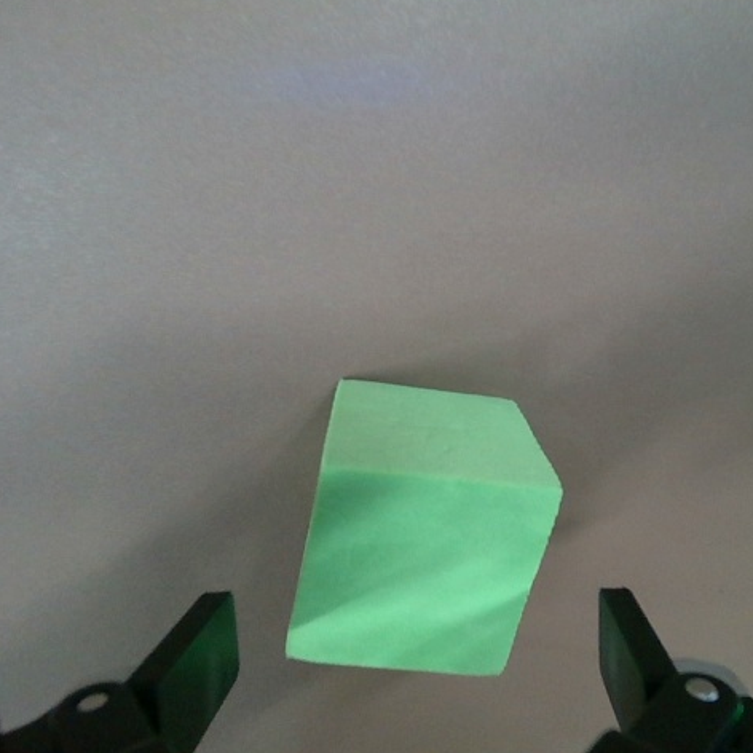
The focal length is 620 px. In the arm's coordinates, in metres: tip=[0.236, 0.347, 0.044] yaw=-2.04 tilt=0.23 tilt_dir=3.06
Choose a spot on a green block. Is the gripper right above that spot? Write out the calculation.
Green block: pixel (425, 533)
Going straight down, the gripper lands at: (419, 598)
Offset right in the image ~ 0.002 m
Offset up in the image ~ 0.028 m
Image right, in the arm's axes = (cos(yaw), sin(yaw)) = (cos(-2.04), sin(-2.04)) = (-0.452, -0.892)
Image up, in the arm's axes = (-sin(yaw), cos(yaw)) = (0.892, -0.452)
Move = offset right * image right + offset up * image up = 0.002 * (-0.452, -0.892) + 0.028 * (0.892, -0.452) = (0.024, -0.014) m
Goal = tip + move = (0.236, 0.347) + (0.024, -0.014) = (0.260, 0.333) m
Length of the move = sqrt(0.024**2 + (-0.014)**2) = 0.028 m
Lined up (within 0.02 m)? 0.028 >= 0.02, so no
